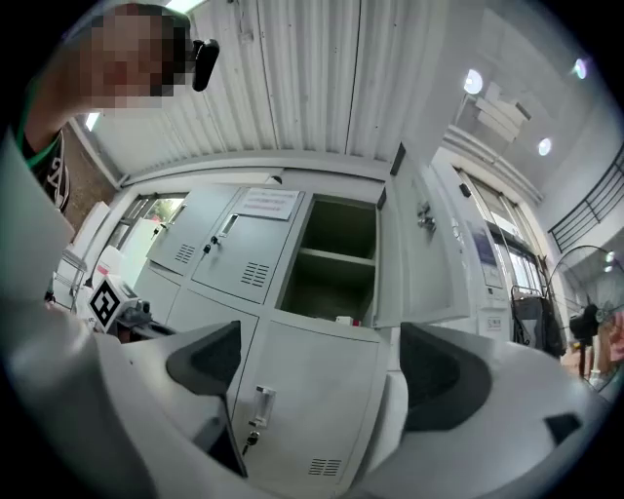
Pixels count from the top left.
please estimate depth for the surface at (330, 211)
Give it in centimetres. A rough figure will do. Its depth is about 58 centimetres.
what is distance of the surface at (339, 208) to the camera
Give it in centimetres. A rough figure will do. It's roughly 56 centimetres from the lens.
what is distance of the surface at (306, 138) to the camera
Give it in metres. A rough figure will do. I'd say 1.26 metres.
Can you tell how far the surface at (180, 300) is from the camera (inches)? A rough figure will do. Somewhere near 13 inches.
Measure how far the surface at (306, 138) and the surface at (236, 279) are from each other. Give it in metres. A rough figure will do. About 1.50 metres, straight-line.
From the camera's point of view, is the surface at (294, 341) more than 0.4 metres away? no
